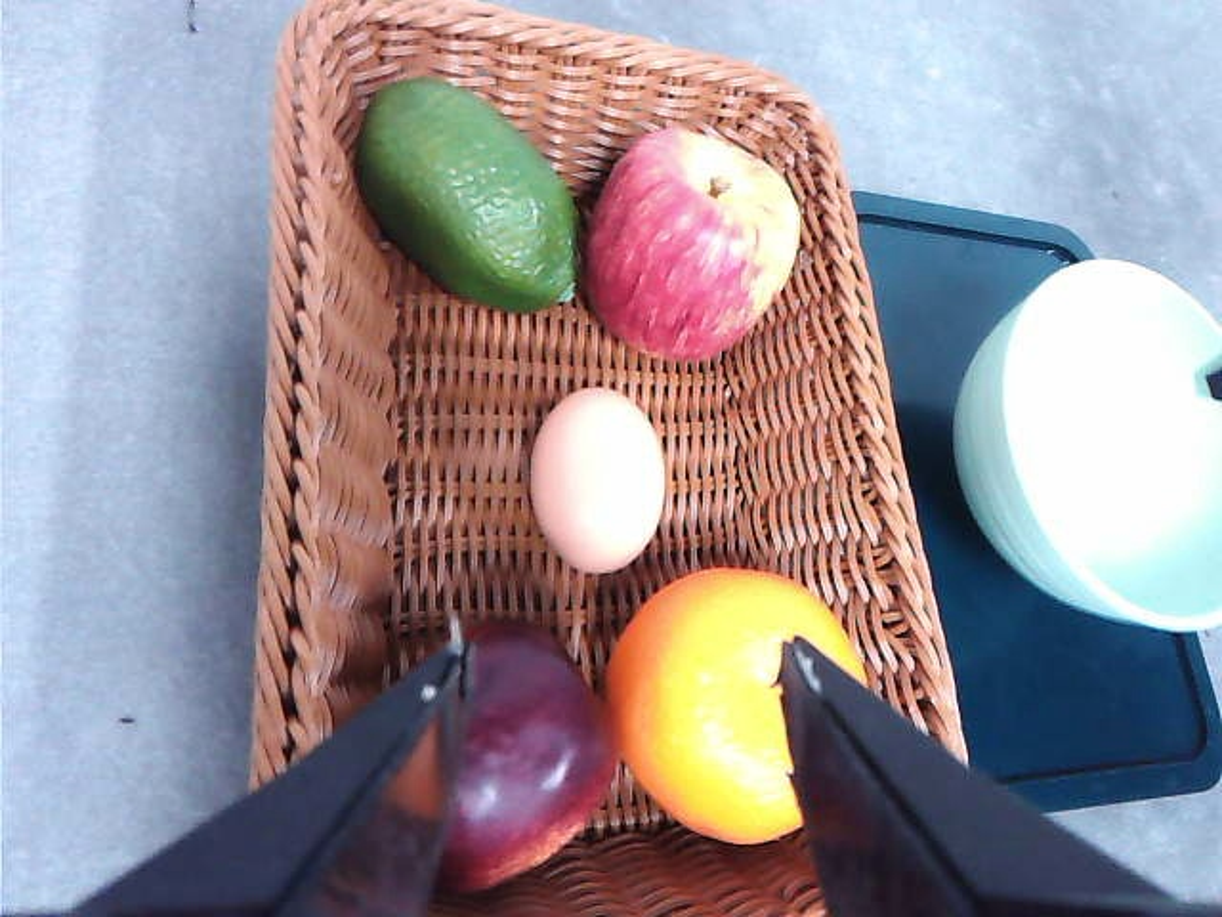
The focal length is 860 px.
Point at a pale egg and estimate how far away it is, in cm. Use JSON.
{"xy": [596, 457], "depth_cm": 26.8}
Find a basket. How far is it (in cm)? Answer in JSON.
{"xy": [409, 392], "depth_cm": 29.5}
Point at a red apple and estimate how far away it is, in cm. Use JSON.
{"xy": [694, 224], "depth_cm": 27.1}
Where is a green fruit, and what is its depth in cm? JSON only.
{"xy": [455, 186], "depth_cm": 26.7}
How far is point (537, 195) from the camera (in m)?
0.28
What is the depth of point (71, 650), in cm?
24.7
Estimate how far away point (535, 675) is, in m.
0.22
